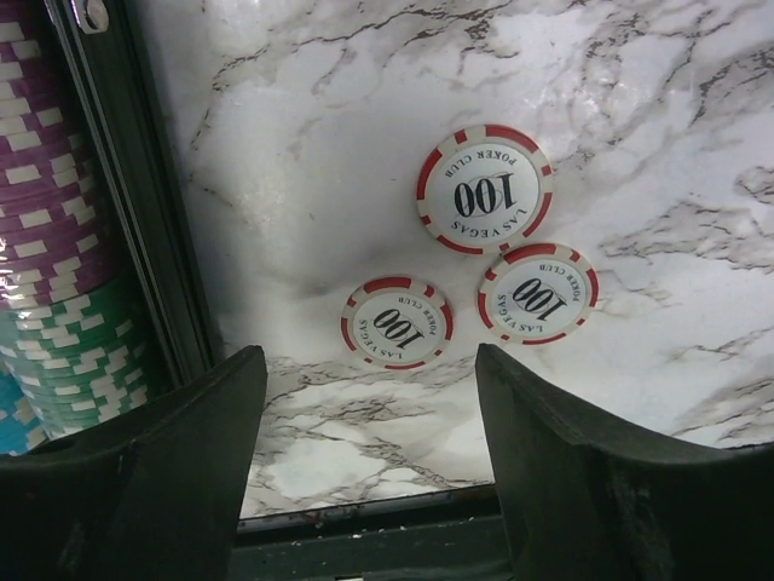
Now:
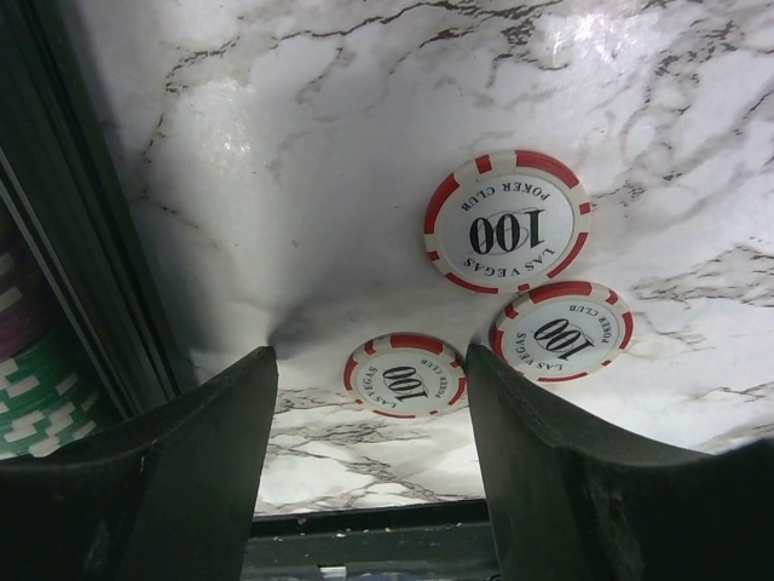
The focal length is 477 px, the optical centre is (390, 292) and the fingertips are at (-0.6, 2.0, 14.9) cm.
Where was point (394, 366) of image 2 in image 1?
[398, 333]
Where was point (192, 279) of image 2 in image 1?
[226, 254]
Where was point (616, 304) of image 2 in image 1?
[579, 262]
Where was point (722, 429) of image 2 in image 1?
[706, 392]
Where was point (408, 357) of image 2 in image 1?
[410, 324]
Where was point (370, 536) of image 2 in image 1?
[386, 537]
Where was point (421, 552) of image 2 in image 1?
[437, 555]
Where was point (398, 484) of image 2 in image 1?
[409, 469]
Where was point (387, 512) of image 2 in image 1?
[402, 506]
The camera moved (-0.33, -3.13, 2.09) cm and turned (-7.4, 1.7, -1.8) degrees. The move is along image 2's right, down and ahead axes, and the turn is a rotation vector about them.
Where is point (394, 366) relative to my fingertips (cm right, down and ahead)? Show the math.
In image 1: (398, 333)
Lens distortion: small
With the camera's turn undone = (398, 333) rotated by (7.4, -1.7, 1.8) degrees = (384, 271)
Disparity in y = 271 - 366 = -95 px
Pixels from centre = 271 - 292 = -21 px
Depth = (focal length * move down - pixels from centre * move ahead) / disparity = (477 * (-3.13) - (-21) * 2.09) / (-95) = (-1493.01 - (-43.89)) / (-95) = -1449.12 / (-95) = 15.3 cm
Right of the camera = (x - centre x) * depth / focal length = (394 - 390) * 15.3 / 477 = 0.1 cm
Down from the camera = (y - centre y) * depth / focal length = (366 - 292) * 15.3 / 477 = 2.4 cm
Offset = (right, down, depth) - fingertips = (0.1, 2.4, 15.3) - (-0.6, 2.0, 14.9) = (0.7, 0.4, 0.4) cm
Is that point where the fingertips would close? yes
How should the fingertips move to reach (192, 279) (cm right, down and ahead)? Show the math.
In image 1: (226, 254)
Lens distortion: small
With the camera's turn undone = (226, 254) rotated by (7.4, -1.7, 1.8) degrees = (209, 185)
Disparity in y = 185 - 279 = -94 px
Pixels from centre = 185 - 292 = -107 px
Depth = (focal length * move down - pixels from centre * move ahead) / disparity = (477 * (-3.13) - (-107) * 2.09) / (-94) = (-1493.01 - (-223.63)) / (-94) = -1269.38 / (-94) = 13.5 cm
Right of the camera = (x - centre x) * depth / focal length = (192 - 390) * 13.5 / 477 = -5.6 cm
Down from the camera = (y - centre y) * depth / focal length = (279 - 292) * 13.5 / 477 = -0.4 cm
Offset = (right, down, depth) - fingertips = (-5.6, -0.4, 13.5) - (-0.6, 2.0, 14.9) = (-5.0, -2.4, -1.4) cm
Is that point where the fingertips would close? no
